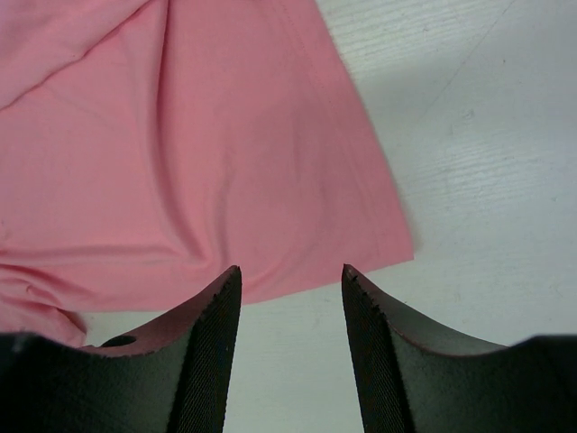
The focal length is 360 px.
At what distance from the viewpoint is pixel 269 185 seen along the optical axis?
0.837 feet

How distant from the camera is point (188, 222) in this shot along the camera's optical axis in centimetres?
28.3

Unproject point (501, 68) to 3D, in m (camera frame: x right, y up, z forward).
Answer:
(0.116, 0.087, 0.198)

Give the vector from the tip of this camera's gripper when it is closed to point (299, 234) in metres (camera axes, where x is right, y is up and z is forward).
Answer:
(0.004, 0.009, 0.116)

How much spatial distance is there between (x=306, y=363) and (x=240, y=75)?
0.793ft

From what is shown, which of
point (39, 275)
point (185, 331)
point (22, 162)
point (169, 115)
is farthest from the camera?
point (39, 275)

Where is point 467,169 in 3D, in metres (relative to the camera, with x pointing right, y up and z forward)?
(0.108, 0.033, 0.223)

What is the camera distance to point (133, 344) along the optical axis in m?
0.069

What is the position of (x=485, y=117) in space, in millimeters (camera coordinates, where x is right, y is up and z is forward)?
(113, 62, 209)

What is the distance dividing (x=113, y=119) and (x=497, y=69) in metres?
0.258

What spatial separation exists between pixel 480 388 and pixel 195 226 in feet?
0.850

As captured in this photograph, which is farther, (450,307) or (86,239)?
(86,239)

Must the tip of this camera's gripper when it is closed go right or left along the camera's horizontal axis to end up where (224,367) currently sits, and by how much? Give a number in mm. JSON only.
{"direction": "left", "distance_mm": 21}

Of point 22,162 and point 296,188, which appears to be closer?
point 296,188

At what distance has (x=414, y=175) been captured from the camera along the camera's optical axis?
0.760 feet

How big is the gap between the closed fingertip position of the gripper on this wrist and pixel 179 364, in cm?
8.5

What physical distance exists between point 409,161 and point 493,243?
0.080 metres

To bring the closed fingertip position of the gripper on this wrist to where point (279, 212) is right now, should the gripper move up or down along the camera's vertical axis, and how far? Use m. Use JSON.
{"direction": "up", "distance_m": 0.025}

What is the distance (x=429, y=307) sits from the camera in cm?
26.5

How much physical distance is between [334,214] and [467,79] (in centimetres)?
11.6

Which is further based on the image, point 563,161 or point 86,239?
point 86,239

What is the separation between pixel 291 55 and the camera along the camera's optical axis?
21.9 cm

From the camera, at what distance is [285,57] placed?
0.220 meters

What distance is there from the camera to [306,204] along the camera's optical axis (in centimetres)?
25.5

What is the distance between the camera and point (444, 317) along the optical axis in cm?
26.6

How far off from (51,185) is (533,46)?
359 millimetres

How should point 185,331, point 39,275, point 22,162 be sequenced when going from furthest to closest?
point 39,275, point 22,162, point 185,331
